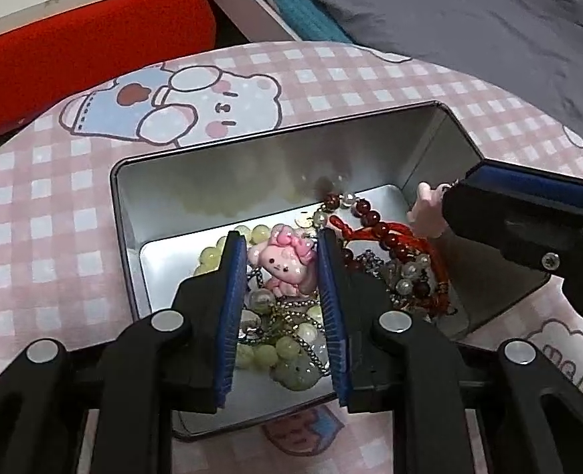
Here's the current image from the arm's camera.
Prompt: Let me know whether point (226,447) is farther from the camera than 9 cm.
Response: Yes

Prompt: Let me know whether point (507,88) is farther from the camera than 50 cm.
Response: Yes

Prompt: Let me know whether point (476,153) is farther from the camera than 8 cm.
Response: Yes

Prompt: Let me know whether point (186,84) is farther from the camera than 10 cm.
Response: Yes

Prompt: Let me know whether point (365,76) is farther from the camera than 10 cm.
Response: Yes

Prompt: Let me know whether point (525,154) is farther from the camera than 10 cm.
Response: Yes

